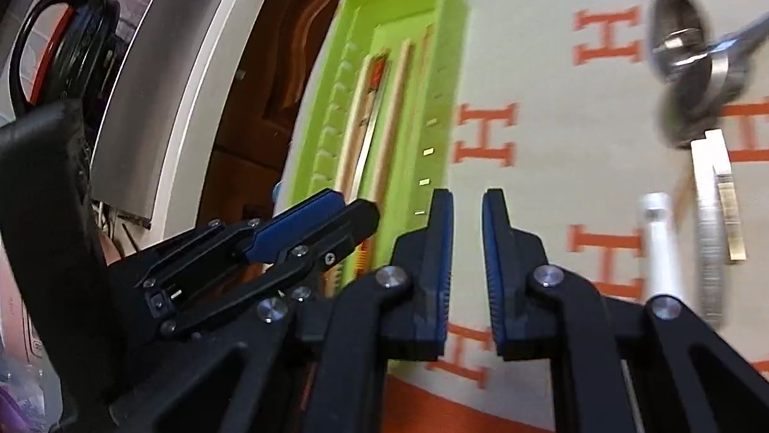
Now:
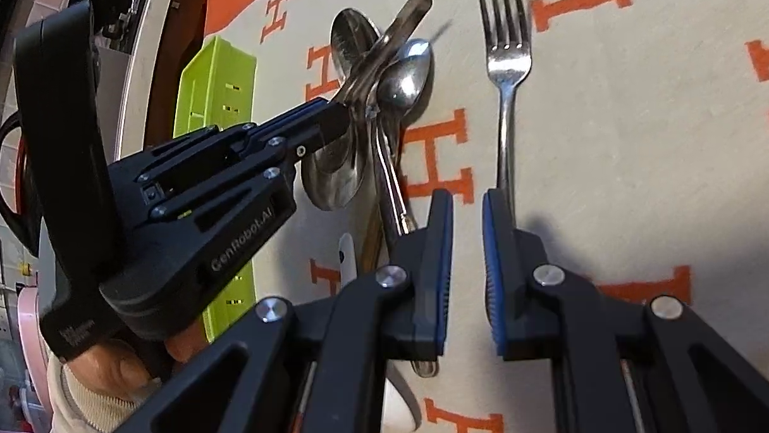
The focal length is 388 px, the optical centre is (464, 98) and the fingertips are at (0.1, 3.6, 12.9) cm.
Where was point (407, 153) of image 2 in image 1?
[726, 124]
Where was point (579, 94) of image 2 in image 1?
out of view
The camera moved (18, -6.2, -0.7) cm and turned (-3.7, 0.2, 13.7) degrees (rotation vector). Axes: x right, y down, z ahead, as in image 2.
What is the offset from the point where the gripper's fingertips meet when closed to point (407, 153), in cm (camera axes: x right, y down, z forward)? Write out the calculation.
In image 1: (726, 124)
Lens distortion: too large to triangulate
Estimated depth ≈ 19.8 cm
Right of the camera = (x − centre x) × depth ÷ focal length = (407 − 464) × 19.8 ÷ 388 = -2.9 cm
Down from the camera = (y − centre y) × depth ÷ focal length = (153 − 98) × 19.8 ÷ 388 = 2.8 cm
Offset = (right, down, depth) − fingertips = (-2.9, 2.8, 19.8) − (0.1, 3.6, 12.9) = (-3.0, -0.8, 6.9) cm
Is that point where the fingertips would close? no
